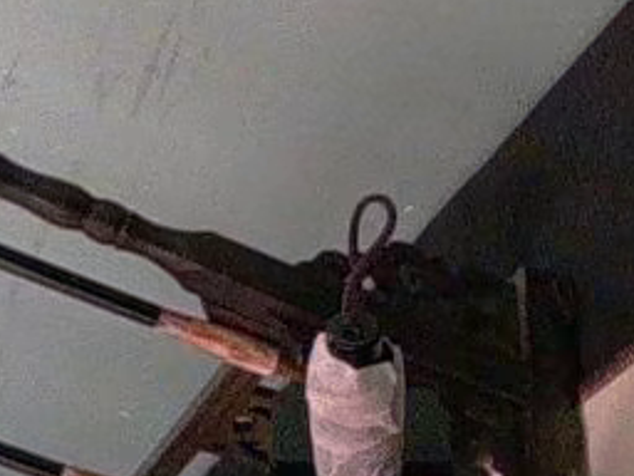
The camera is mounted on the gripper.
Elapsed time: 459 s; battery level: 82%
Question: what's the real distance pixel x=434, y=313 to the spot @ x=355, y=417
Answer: about 17.9cm

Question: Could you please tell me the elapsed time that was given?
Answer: The elapsed time is 459 s.

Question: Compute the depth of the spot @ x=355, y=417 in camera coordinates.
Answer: about 14.1cm

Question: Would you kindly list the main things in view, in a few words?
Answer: Cord loop, whitish object, dark shaped bar, black rods

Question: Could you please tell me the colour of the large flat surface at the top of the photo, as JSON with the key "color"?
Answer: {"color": "grey"}

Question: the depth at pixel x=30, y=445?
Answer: about 74.3cm

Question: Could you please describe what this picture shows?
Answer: A whitish object with a dark top and a looped cord stands in front of a dark, shaped bar and black rods with copper-coloured ends.

